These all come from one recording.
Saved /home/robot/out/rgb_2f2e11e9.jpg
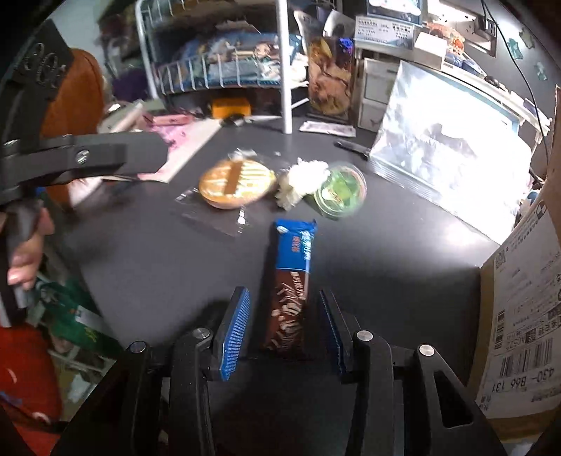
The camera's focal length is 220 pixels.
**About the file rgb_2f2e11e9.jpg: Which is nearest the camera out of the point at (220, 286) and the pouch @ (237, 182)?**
The point at (220, 286).

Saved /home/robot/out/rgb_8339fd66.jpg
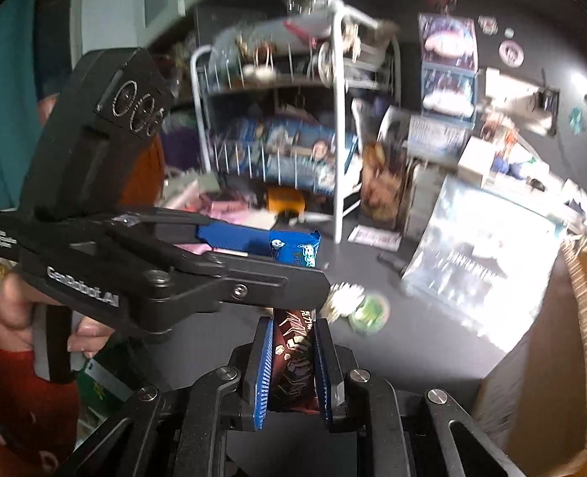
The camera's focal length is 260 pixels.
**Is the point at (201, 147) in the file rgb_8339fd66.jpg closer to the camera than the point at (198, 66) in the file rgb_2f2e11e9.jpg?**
Nope.

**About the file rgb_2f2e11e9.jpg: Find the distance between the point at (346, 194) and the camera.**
0.172 metres.

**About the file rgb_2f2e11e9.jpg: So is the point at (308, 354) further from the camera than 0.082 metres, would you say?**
Yep.

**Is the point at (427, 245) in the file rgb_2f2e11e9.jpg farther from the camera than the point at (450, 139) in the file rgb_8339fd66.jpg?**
Nope.

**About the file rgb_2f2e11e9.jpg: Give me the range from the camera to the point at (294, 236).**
0.157 metres.

